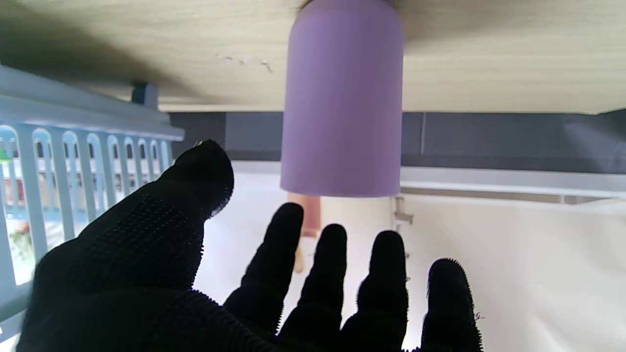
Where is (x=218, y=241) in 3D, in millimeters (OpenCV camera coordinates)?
(-179, 126, 559)

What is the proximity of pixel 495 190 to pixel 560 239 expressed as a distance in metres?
0.12

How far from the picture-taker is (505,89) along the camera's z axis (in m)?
0.29

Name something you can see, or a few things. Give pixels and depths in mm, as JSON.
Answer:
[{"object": "lilac cup", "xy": [342, 98], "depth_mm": 124}]

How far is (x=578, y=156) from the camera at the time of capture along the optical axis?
0.40 m

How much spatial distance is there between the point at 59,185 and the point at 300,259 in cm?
39.9

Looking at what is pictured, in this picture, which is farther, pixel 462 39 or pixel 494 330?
pixel 494 330

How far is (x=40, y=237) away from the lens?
180mm

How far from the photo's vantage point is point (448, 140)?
17.54 inches

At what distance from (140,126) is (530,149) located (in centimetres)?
53.9

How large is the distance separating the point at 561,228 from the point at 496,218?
88 mm

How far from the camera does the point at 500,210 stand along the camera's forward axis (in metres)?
0.43

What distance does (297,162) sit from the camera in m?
0.13

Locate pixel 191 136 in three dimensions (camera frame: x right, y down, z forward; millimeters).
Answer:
(-240, -94, 570)

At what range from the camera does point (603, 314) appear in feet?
1.29

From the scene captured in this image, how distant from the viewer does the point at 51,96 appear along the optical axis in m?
0.19

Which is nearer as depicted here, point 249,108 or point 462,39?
point 462,39

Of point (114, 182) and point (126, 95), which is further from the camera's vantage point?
point (126, 95)
